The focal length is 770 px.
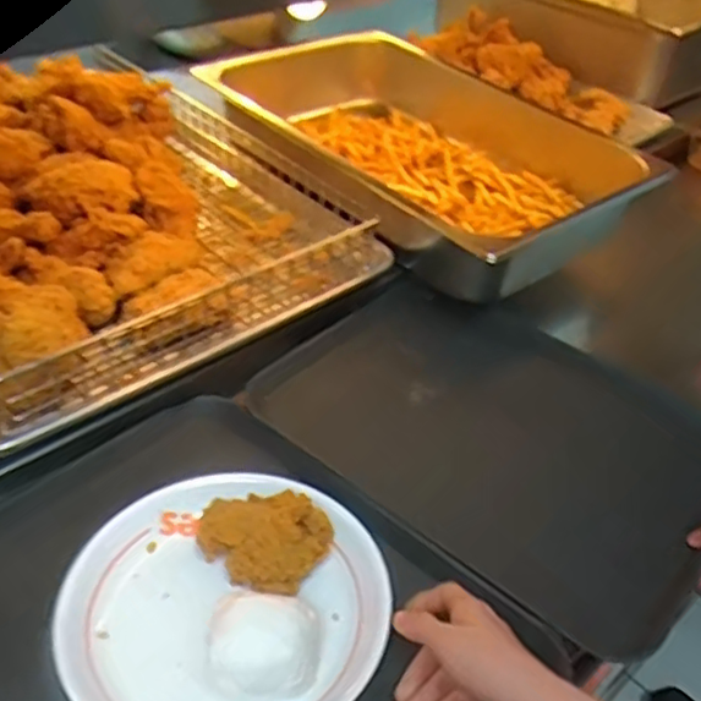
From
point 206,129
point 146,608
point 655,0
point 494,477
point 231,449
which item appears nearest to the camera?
point 146,608

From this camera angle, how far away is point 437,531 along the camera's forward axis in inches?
32.82

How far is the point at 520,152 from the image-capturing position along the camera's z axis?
1.024 metres

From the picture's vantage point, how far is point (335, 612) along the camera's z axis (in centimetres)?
55.0

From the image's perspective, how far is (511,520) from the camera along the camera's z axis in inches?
31.47

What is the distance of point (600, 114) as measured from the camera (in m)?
1.064

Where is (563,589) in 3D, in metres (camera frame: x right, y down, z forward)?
(0.220, 0.247, 0.785)

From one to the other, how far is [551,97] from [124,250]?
26.71 inches

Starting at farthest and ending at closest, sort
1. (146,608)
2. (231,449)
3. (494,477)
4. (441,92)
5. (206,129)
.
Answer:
(441,92), (206,129), (494,477), (231,449), (146,608)

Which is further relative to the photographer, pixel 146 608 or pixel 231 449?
pixel 231 449

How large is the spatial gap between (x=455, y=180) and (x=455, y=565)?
54.2cm

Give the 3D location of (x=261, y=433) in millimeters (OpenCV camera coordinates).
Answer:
(-77, 72, 668)

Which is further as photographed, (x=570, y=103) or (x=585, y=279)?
(x=585, y=279)

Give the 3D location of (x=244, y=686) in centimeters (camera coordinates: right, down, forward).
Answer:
(-6.7, 21.2, 48.2)

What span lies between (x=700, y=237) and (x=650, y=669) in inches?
31.79

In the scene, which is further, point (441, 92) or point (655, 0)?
point (655, 0)

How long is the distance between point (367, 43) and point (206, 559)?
0.749 meters

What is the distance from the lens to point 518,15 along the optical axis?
1.192 metres

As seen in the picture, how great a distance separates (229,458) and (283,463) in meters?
0.047

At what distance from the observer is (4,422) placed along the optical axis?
2.047 ft

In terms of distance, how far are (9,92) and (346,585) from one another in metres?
0.787

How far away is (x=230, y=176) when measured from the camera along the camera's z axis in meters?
0.957

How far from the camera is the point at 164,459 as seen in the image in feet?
2.185
